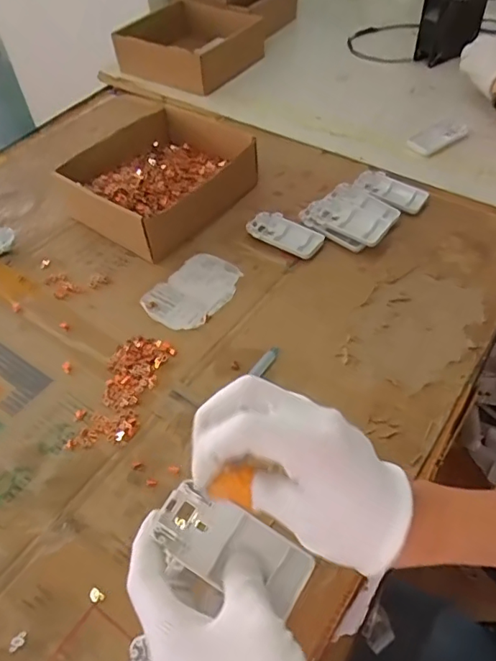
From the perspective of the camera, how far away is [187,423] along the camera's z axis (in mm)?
498

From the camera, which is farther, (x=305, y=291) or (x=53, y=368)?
(x=305, y=291)

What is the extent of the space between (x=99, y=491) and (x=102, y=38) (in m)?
1.053

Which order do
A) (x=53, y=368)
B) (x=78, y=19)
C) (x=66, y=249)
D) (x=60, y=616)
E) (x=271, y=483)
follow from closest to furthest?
(x=271, y=483)
(x=60, y=616)
(x=53, y=368)
(x=66, y=249)
(x=78, y=19)

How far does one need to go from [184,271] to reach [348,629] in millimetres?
402

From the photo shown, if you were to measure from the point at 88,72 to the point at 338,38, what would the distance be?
0.602 metres

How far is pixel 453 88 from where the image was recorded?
0.798 m

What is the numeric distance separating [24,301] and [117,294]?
10.7 cm

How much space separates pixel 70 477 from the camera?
0.467 m

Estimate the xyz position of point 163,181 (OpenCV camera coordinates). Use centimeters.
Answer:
(-10.8, -19.1, 67.1)

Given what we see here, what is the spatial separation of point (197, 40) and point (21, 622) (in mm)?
1006

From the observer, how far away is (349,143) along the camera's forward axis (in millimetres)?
783

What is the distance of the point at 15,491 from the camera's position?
46.0 cm

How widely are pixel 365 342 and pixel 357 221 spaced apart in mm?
159

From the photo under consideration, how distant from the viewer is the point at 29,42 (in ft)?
4.008

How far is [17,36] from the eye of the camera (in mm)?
1220

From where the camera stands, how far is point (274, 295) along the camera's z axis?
0.595 metres

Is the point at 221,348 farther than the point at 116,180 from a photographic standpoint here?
No

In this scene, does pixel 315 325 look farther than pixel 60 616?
Yes

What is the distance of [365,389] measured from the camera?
51.6 centimetres

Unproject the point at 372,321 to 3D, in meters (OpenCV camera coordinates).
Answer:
(0.136, -0.010, 0.573)

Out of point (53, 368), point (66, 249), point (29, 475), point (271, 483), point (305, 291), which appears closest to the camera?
point (271, 483)

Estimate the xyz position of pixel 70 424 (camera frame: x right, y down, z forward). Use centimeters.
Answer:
(-16.9, 8.9, 49.9)
